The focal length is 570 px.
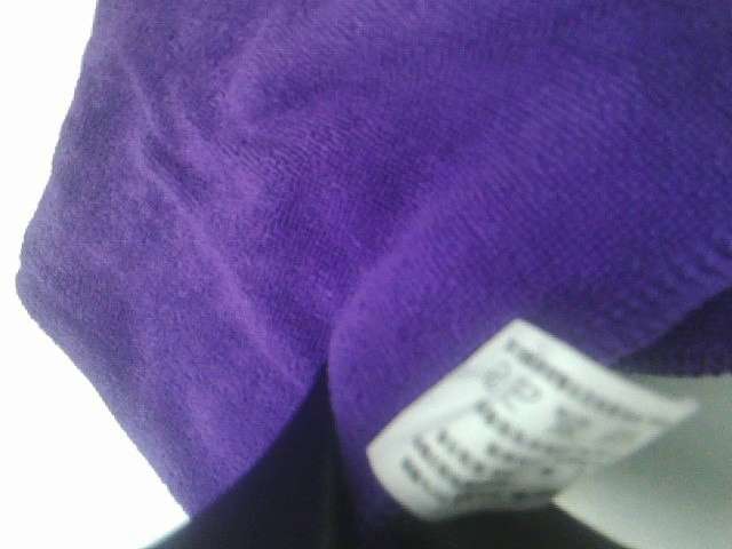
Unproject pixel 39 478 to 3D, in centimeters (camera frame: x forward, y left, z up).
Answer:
(20.1, 11.3, -7.8)

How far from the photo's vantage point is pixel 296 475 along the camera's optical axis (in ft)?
0.246

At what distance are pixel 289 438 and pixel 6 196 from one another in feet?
0.488

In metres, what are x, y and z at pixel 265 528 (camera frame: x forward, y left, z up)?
(0.062, 0.011, -0.029)

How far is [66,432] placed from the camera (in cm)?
18.9

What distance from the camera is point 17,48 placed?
0.173m

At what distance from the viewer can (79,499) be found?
0.189m

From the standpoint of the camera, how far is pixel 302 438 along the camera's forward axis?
0.279 feet

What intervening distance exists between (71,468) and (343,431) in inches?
5.74

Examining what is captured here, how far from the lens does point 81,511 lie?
0.189 metres

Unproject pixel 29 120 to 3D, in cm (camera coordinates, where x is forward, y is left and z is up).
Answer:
(17.5, 10.2, 4.1)

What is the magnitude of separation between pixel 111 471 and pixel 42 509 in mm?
47

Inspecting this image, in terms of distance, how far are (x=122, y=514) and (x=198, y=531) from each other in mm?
139

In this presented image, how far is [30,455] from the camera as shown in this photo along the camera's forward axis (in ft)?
0.662

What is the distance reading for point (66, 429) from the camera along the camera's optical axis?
0.189 metres

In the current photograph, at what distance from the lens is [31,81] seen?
0.567 feet
